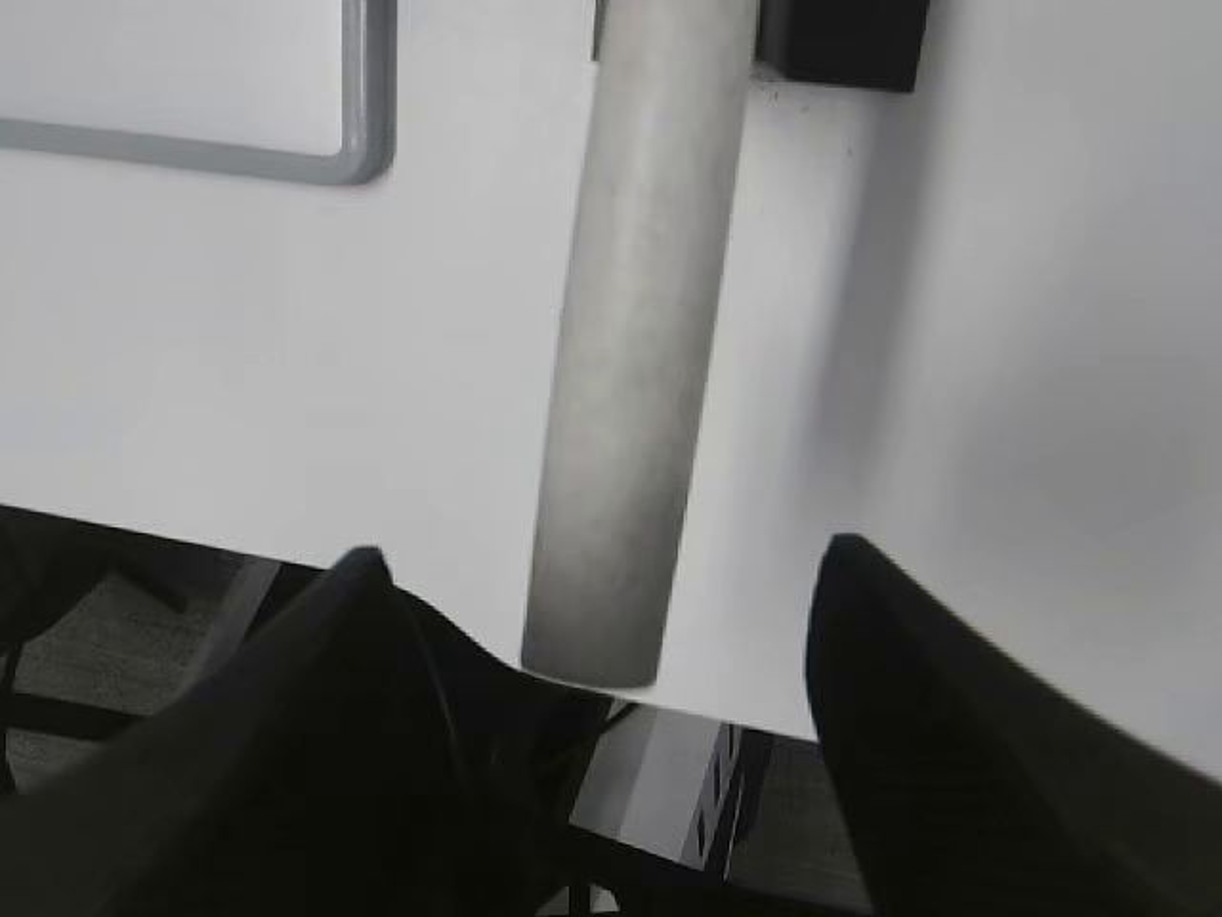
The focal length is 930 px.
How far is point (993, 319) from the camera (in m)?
0.240
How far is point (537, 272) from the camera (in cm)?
26.2
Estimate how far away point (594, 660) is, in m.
0.118
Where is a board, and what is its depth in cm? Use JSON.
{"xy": [365, 142], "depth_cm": 25.4}
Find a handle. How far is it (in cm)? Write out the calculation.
Position in the image: (642, 363)
Edges: (560, 328), (712, 349)
Size in pixels = sqrt((712 - 560)^2 + (349 - 328)^2) = 153 px
Actual size: about 1.9 cm
Distance = focal length * actual size / size in pixels = 930 * 1.9 / 153 = 11.5 cm
